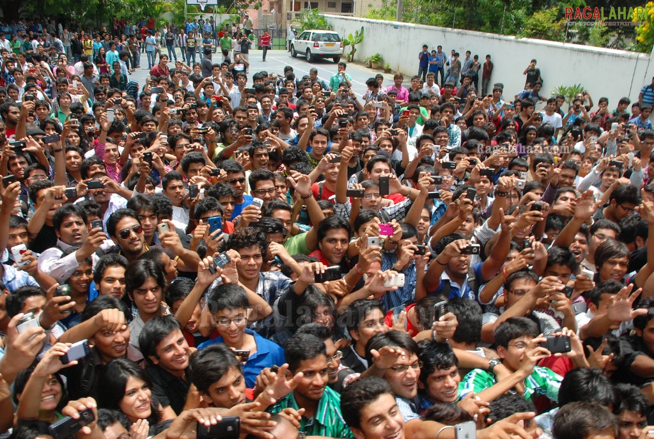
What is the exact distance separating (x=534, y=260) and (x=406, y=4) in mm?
27610

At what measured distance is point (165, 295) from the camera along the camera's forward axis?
384cm

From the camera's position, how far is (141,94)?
1028cm

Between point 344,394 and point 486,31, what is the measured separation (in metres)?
19.3

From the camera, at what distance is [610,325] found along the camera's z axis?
350 cm

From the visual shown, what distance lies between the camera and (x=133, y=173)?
5961 millimetres

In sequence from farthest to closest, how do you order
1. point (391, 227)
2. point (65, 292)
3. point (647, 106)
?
point (647, 106) → point (391, 227) → point (65, 292)

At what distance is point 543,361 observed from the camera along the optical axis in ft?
11.3

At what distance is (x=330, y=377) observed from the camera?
3131mm

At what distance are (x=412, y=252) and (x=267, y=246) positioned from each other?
1.06 metres

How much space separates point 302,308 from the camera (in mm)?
3545

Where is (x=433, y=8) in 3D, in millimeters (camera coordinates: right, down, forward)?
(4666, -9220, 24281)

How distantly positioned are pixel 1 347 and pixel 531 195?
15.1 ft

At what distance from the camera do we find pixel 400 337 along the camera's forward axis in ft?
9.71

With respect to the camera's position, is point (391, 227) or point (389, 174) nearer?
point (391, 227)

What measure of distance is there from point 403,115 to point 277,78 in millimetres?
6618

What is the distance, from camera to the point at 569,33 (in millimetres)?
16812

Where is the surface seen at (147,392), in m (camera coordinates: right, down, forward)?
(-0.91, 0.88, 2.83)

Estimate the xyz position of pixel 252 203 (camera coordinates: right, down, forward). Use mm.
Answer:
(-606, -131, 4543)

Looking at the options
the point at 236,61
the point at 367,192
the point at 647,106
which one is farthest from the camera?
the point at 236,61

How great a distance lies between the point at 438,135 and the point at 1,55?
12747 millimetres

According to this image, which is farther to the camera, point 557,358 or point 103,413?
point 557,358

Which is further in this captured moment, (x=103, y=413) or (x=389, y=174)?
(x=389, y=174)
